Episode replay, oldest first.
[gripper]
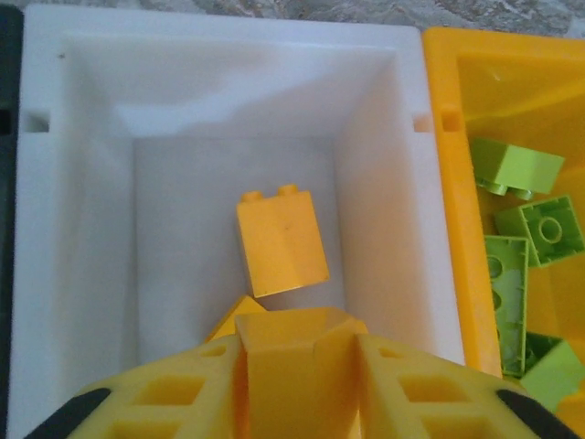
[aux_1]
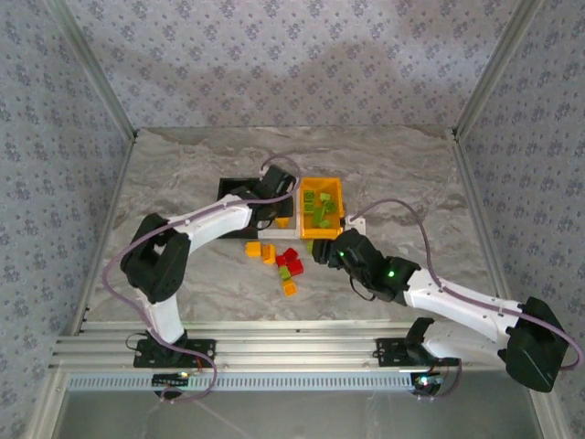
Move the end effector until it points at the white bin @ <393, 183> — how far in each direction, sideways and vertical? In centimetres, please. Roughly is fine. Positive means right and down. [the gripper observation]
3, -3
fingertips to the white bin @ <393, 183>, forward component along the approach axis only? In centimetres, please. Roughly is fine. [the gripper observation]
5
